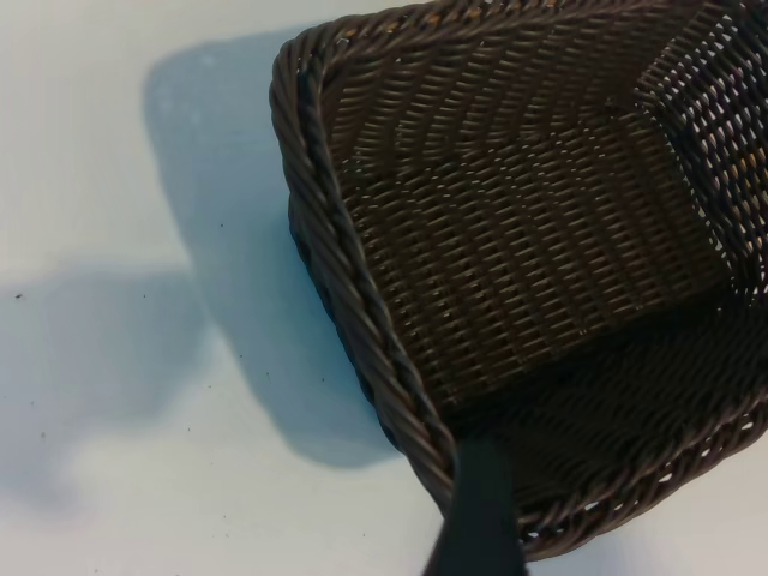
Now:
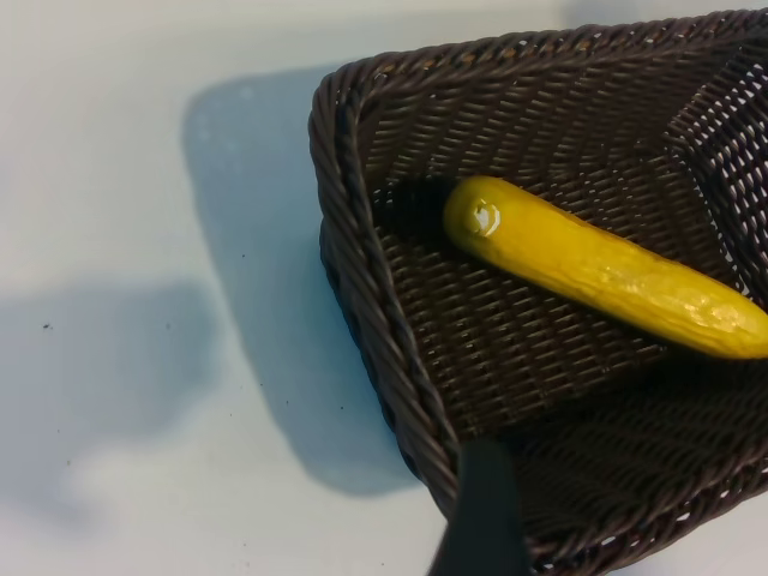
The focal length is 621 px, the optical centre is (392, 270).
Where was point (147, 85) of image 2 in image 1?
[101, 57]
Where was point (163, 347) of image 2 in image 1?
[134, 328]
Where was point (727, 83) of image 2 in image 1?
[697, 35]
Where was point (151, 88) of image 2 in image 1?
[106, 59]
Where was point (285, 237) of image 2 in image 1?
[254, 210]
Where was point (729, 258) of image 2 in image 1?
[701, 214]
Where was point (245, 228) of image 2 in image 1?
[213, 203]
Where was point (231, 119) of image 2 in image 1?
[192, 90]
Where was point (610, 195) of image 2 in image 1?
[582, 154]
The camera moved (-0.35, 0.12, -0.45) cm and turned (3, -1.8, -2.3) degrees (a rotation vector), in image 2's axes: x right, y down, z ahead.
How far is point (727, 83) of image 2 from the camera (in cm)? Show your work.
Match in image 1: (697, 35)
Lens distortion: small
With the camera's turn undone = (697, 35) rotated by (-3, 1.8, 2.3) degrees = (724, 81)
Disparity in x = 724 - 727 = -3 px, too small to triangulate
Estimated depth ≈ 36.3 cm
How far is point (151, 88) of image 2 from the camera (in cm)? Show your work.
Match in image 1: (106, 59)
Lens distortion: small
With the camera's turn undone = (106, 59) rotated by (-3, 1.8, 2.3) degrees = (142, 87)
Disparity in x = 142 - 151 = -9 px, too small to triangulate
Estimated depth ≈ 34.8 cm
